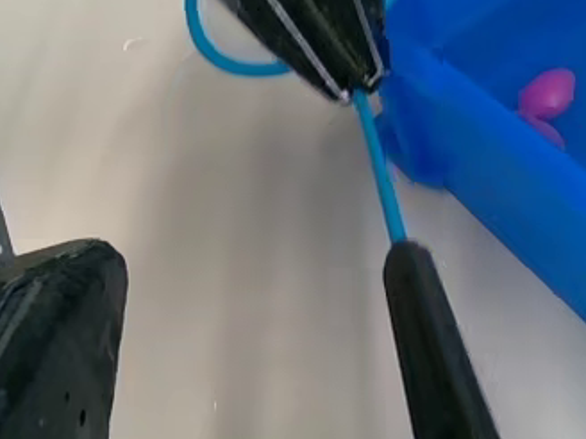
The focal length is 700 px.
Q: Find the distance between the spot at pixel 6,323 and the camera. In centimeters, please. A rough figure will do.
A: About 7 cm from the camera.
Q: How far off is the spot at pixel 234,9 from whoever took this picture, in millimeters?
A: Looks like 139 mm.
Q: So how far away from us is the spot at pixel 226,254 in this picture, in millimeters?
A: It's about 310 mm away.
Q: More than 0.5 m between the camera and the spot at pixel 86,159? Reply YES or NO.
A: NO
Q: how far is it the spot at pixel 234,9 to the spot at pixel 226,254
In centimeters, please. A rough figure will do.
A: I'd say 18 cm.
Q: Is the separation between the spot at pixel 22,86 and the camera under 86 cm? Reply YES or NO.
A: YES
